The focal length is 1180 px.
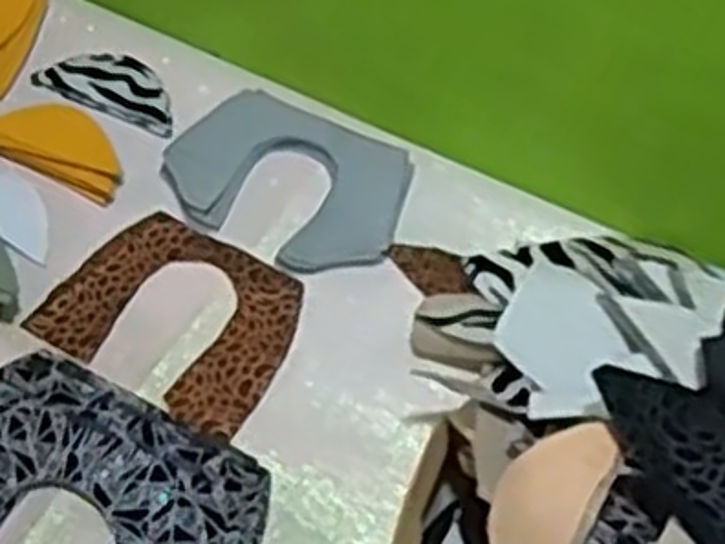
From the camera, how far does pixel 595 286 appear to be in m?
0.67

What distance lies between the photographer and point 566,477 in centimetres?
58.0

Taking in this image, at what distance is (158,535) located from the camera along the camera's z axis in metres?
0.63

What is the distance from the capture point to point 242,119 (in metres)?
0.81

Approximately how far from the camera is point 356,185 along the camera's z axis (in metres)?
0.78

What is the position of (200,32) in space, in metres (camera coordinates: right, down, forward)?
(-0.121, -0.180, 0.880)

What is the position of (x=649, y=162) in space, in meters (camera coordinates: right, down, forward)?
(0.163, -0.068, 0.767)

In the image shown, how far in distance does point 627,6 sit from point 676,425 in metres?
0.24

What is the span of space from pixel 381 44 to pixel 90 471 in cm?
34.6

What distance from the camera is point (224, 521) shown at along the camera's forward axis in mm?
640

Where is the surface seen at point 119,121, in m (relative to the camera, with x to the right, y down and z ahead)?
(-0.168, -0.104, 0.810)

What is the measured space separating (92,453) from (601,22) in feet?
1.22

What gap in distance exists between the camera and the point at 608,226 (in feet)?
2.59

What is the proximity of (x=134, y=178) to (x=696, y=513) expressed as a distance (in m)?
0.39

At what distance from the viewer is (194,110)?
83.0cm

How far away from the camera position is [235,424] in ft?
2.25
